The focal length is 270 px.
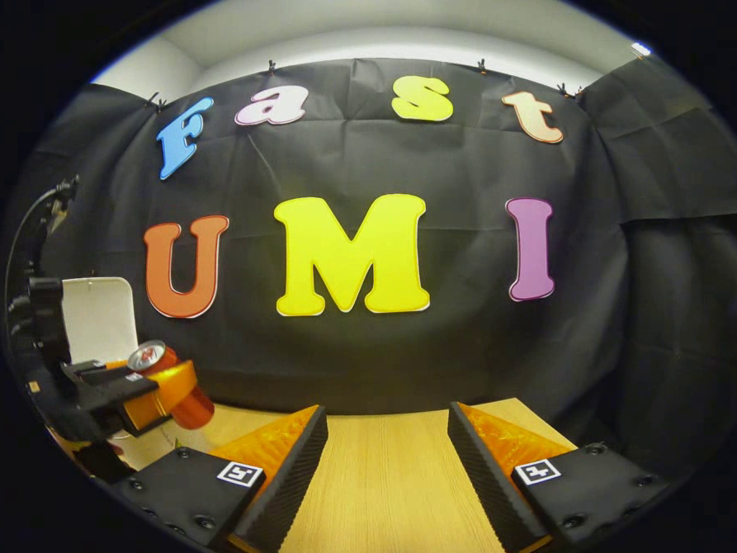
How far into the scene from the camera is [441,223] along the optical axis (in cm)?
62.7

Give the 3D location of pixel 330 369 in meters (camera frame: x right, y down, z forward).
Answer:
(-0.101, 0.270, 0.638)

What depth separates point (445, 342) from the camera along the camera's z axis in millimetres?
628

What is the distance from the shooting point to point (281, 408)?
65.8cm

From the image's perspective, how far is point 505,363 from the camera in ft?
2.099

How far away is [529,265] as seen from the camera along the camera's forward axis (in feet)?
1.990

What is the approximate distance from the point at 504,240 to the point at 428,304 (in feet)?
0.916

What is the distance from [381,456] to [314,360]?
321mm

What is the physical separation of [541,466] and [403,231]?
1.998 feet

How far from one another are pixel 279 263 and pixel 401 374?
45.2 cm

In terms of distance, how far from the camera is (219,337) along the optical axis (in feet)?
2.077

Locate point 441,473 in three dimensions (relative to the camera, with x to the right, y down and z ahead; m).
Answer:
(0.140, 0.454, 0.379)

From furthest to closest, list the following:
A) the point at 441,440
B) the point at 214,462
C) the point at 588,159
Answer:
the point at 588,159 → the point at 441,440 → the point at 214,462

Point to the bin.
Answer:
(98, 327)

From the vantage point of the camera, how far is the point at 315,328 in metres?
0.626

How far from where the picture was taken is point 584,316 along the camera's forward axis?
23.85 inches

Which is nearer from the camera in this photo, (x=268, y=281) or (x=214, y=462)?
(x=214, y=462)

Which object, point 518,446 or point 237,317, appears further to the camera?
point 237,317
